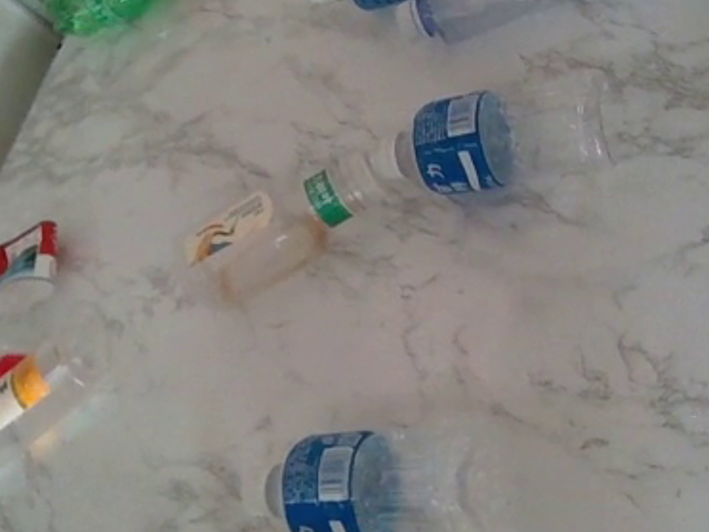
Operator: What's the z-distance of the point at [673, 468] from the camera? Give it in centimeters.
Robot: 39.7
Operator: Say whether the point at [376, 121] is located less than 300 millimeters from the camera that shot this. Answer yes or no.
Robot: No.
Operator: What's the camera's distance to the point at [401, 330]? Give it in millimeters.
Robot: 506
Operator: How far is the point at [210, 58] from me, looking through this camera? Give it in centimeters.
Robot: 72.3
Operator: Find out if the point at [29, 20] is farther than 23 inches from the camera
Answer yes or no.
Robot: Yes.
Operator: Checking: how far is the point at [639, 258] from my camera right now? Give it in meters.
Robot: 0.446
